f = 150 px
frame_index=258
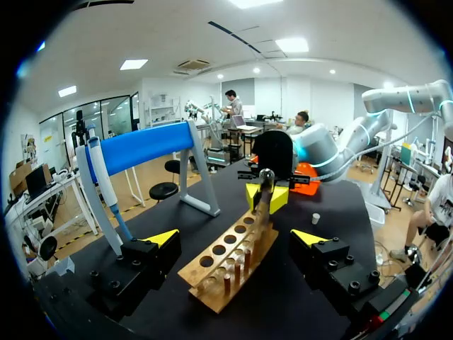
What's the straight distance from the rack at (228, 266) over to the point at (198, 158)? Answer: 270 mm
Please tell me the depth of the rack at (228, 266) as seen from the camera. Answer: 261 mm
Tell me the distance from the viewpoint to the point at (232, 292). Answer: 207 mm
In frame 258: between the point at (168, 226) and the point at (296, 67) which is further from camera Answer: the point at (296, 67)
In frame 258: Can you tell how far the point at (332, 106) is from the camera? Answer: 3779 mm
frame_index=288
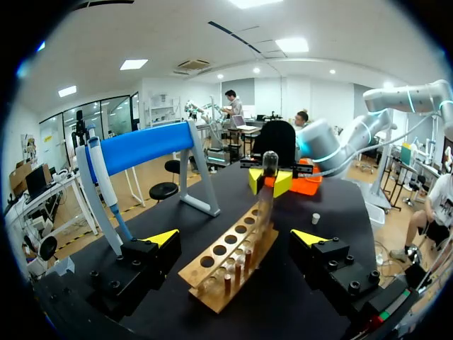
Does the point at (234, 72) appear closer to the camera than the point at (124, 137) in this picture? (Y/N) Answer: N
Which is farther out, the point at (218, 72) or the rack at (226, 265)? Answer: the point at (218, 72)
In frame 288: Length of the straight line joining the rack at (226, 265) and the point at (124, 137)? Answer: 325 mm
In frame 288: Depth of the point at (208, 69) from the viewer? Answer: 3750 mm
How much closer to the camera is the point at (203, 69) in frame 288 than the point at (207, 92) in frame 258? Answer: 1639 mm
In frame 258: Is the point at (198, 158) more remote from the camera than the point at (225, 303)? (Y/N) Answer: Y
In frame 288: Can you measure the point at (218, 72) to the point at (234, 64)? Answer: 898 mm
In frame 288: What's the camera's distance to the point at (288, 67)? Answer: 3310 mm
